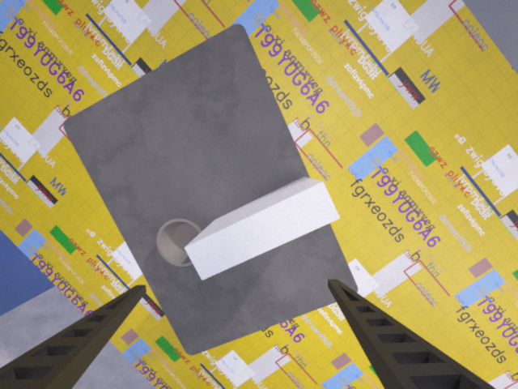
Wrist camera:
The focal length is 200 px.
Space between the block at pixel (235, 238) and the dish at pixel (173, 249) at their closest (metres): 0.014 m
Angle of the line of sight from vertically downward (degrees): 8 degrees
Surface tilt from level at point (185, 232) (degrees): 0 degrees
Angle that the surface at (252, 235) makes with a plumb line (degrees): 90 degrees
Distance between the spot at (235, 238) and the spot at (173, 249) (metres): 0.161 m
